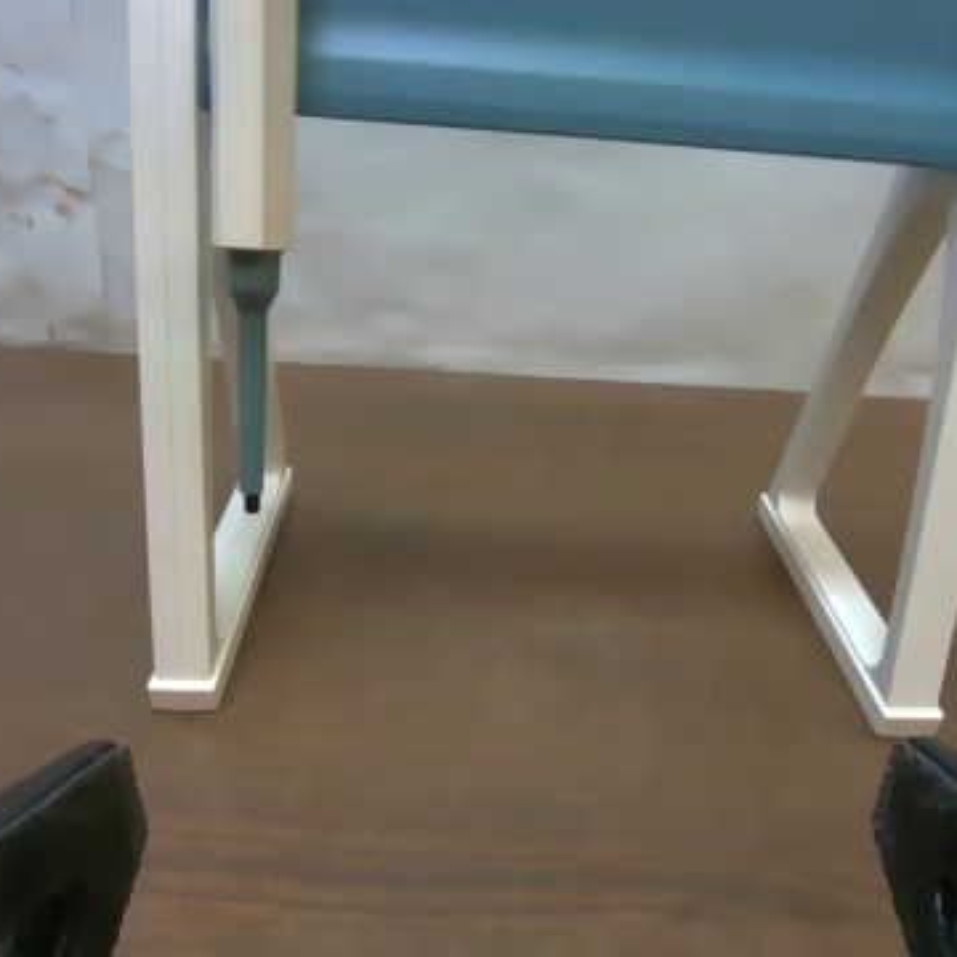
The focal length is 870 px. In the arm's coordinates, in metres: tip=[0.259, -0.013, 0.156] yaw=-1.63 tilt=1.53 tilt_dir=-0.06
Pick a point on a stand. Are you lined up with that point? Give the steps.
Stand: pixel (939, 400)
Spot straight below the gripper: below the image
Gap right in the image ≈ 0.151 m
Gap up in the image ≈ 0.216 m
Image right, in the arm's axes = (cos(yaw), sin(yaw)) = (cos(-1.63), sin(-1.63)) = (-0.059, -0.998)
Image up, in the arm's axes = (-sin(yaw), cos(yaw)) = (0.998, -0.059)
Move = gap right × image right + gap up × image up = 0.151 × (-0.059, -0.998) + 0.216 × (0.998, -0.059) = (0.207, -0.163) m
Goal = tip + move = (0.259, -0.013) + (0.207, -0.163) = (0.466, -0.176) m
Length of the move = √(0.207² + (-0.163)²) = 0.263 m
Lined up (within 0.02 m)? 0.263 ≥ 0.02, so no
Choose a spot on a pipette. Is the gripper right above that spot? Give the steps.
Pipette: pixel (251, 267)
Spot straight below the gripper: below the image
Gap right in the image ≈ -0.084 m
Gap up in the image ≈ 0.195 m
Image right, in the arm's axes = (cos(yaw), sin(yaw)) = (cos(-1.63), sin(-1.63)) = (-0.059, -0.998)
Image up, in the arm's axes = (-sin(yaw), cos(yaw)) = (0.998, -0.059)
Move = gap right × image right + gap up × image up = -0.084 × (-0.059, -0.998) + 0.195 × (0.998, -0.059) = (0.200, 0.072) m
Goal = tip + move = (0.259, -0.013) + (0.200, 0.072) = (0.459, 0.059) m
Length of the move = √(0.200² + 0.072²) = 0.213 m
Lined up (within 0.02 m)? 0.213 ≥ 0.02, so no
